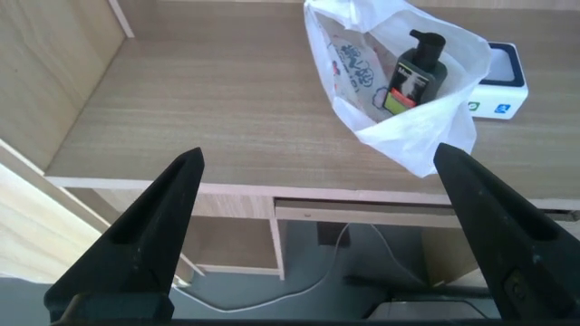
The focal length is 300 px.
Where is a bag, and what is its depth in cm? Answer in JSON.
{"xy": [357, 28], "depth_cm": 51.0}
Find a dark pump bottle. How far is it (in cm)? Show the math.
Pixel: (420, 75)
Edge pixels: (395, 67), (441, 82)
Span in the image = √((441 - 395)² + (82 - 67)²) = 48 px
Actual span ≈ 6.2 cm
Depth = focal length × actual span / span in the image = 300 × 6.2 / 48 = 38.8 cm
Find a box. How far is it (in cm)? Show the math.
Pixel: (498, 98)
Edge pixels: (491, 117), (516, 48)
Span in the image = √((516 - 491)² + (117 - 48)²) = 73 px
Actual span ≈ 11.1 cm
Depth = focal length × actual span / span in the image = 300 × 11.1 / 73 = 45.6 cm
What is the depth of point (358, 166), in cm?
41.1
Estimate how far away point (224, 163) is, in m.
0.415
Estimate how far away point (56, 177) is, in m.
0.411
